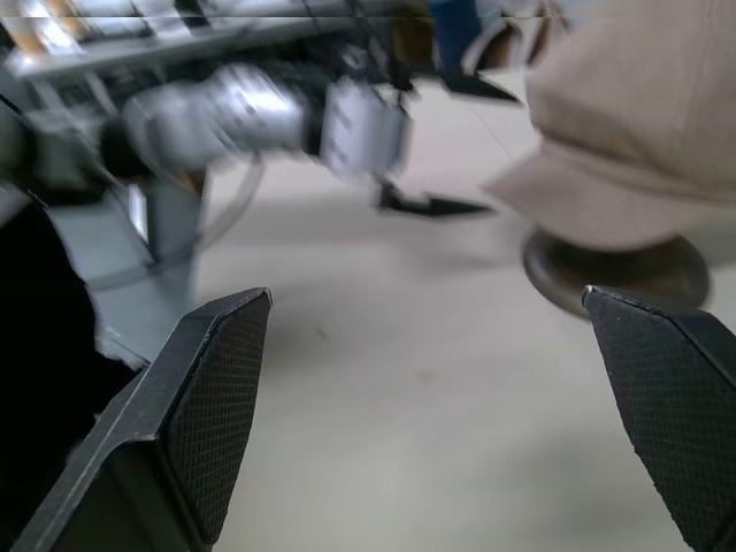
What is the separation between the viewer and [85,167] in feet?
1.283

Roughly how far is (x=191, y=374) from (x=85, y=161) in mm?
403

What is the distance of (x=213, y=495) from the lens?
68 millimetres

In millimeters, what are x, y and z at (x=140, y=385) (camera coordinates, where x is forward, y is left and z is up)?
(63, 31, -16)

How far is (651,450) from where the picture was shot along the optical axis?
80mm

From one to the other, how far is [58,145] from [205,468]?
41.0cm

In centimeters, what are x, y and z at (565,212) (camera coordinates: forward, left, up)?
(31.8, -14.3, 4.5)

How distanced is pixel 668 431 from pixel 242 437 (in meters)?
0.072

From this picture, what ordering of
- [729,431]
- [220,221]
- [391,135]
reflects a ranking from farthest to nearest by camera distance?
[220,221] > [391,135] > [729,431]

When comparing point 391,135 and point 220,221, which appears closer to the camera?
point 391,135

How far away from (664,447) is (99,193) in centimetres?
46.2

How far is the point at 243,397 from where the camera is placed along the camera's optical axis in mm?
81

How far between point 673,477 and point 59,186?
0.458 meters

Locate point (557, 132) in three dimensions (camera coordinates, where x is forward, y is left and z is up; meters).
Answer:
(0.326, -0.141, 0.103)

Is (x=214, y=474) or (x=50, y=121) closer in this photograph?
(x=214, y=474)

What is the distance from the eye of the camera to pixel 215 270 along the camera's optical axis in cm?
45.2

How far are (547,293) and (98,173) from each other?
399 millimetres

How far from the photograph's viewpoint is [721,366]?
64mm

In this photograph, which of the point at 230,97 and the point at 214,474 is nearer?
the point at 214,474

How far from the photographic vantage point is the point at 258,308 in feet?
0.308

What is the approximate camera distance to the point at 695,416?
0.068 m

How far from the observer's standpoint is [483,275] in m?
0.406

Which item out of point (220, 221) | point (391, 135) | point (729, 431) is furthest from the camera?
point (220, 221)
